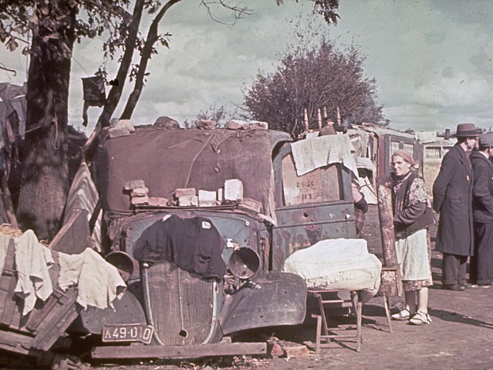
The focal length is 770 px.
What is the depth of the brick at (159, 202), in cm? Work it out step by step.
Endpoints: (147, 200), (168, 203)
True size ≈ 23.3 cm
Size in the image = √((168 − 147)² + (203 − 200)²) = 21 px
Depth = focal length × true size / size in the image = 770 × 23.3 / 21 = 854.3 cm
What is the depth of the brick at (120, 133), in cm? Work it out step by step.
Endpoints: (108, 132), (129, 131)
True size ≈ 25.2 cm
Size in the image = √((129 − 108)² + (132 − 131)²) = 21 px
Depth = focal length × true size / size in the image = 770 × 25.2 / 21 = 924.0 cm
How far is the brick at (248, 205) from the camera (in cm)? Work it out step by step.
Endpoints: (239, 202), (261, 209)
True size ≈ 26.3 cm
Size in the image = √((261 − 239)² + (209 − 202)²) = 23 px
Depth = focal length × true size / size in the image = 770 × 26.3 / 23 = 880.5 cm
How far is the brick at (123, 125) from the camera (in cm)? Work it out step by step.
Endpoints: (113, 123), (134, 129)
True size ≈ 26.2 cm
Size in the image = √((134 − 113)² + (129 − 123)²) = 22 px
Depth = focal length × true size / size in the image = 770 × 26.2 / 22 = 917.0 cm
